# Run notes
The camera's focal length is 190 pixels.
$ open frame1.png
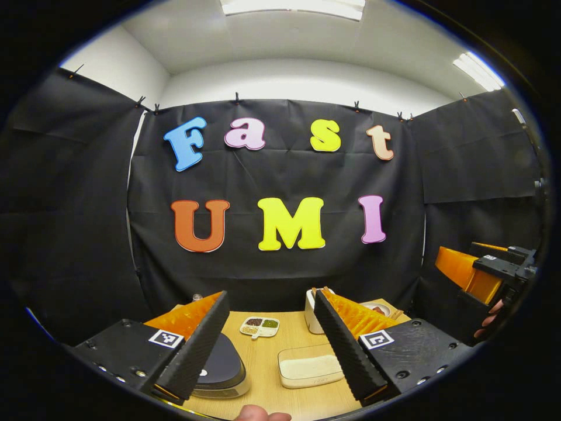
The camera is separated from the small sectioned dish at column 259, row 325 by 25 inches.
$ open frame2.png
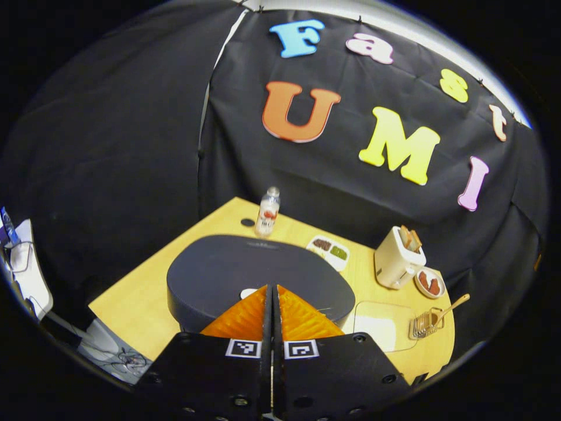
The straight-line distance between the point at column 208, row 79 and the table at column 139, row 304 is 37 inches.
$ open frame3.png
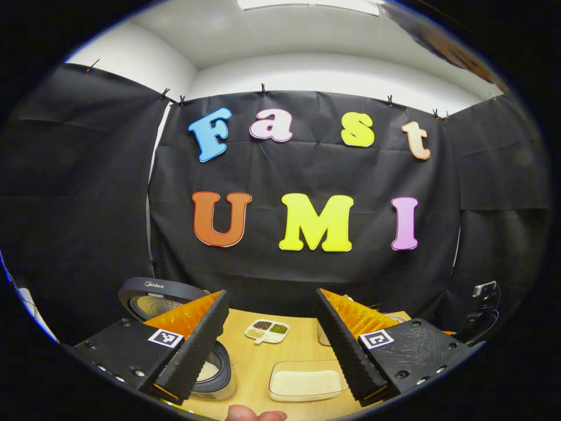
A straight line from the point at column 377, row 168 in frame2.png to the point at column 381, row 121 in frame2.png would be 9 inches long.
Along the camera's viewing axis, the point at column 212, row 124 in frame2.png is 29 inches out.
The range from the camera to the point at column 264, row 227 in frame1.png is 35 inches.
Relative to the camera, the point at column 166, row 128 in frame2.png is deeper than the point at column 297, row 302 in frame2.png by 18 inches.
